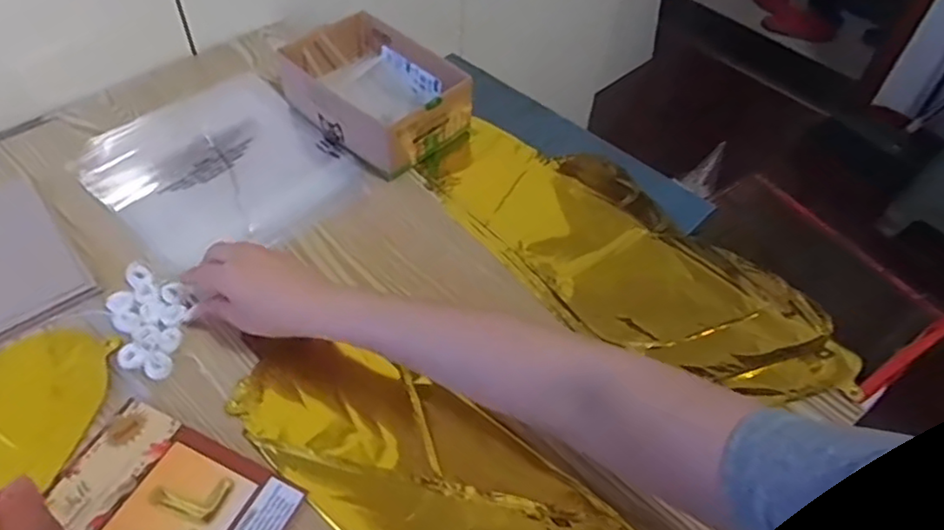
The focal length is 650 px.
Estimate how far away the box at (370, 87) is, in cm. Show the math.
Edge pixels: (297, 39), (450, 140)
Physical size ≈ 19.9 cm
Apparent size = √((450 − 297)² + (140 − 39)²) = 183 px
Distance = focal length × physical size ÷ apparent size = 650 × 19.9 ÷ 183 = 70.7 cm
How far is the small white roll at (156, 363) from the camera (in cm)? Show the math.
Edge pixels: (142, 365), (173, 365)
Physical size ≈ 2.4 cm
Apparent size = 173 − 142 = 31 px
Distance = focal length × physical size ÷ apparent size = 650 × 2.4 ÷ 31 = 50.3 cm
